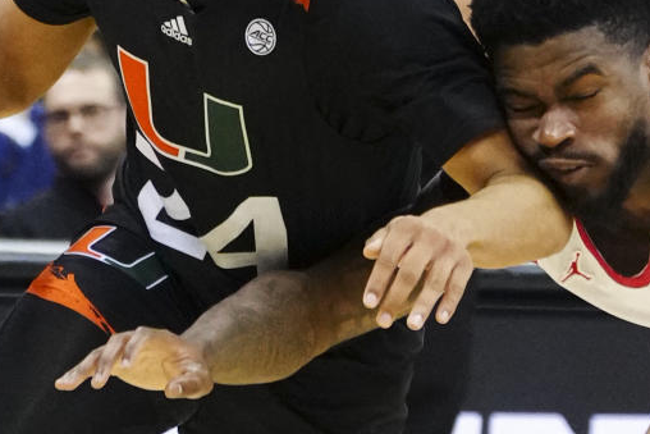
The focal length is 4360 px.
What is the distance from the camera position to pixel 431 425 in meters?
9.84

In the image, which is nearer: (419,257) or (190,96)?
(419,257)

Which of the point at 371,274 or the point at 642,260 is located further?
the point at 642,260

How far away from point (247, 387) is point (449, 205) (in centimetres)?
120

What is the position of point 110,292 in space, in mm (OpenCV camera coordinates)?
(-384, 135, 7828)

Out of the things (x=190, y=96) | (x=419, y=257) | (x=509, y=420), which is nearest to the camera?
(x=419, y=257)

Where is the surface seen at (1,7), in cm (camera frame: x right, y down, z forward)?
(-63, -41, 846)

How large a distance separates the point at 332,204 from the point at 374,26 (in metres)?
0.78

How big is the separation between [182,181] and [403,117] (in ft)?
2.98

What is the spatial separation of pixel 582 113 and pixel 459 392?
2.79m

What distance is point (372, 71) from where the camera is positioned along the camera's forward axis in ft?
23.3

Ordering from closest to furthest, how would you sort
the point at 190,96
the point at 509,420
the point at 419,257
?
the point at 419,257 → the point at 190,96 → the point at 509,420

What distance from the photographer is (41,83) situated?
8564 mm

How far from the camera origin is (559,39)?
7136 mm

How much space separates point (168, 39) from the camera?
299 inches

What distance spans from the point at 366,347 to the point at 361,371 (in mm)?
52

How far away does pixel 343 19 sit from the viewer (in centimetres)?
714

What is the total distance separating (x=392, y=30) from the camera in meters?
7.03

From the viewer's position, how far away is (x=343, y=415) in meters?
8.07

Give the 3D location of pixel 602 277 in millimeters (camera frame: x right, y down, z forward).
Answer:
(498, 108, 7846)

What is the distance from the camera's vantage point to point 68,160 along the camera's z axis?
11752mm

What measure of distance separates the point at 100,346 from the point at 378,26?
940 mm
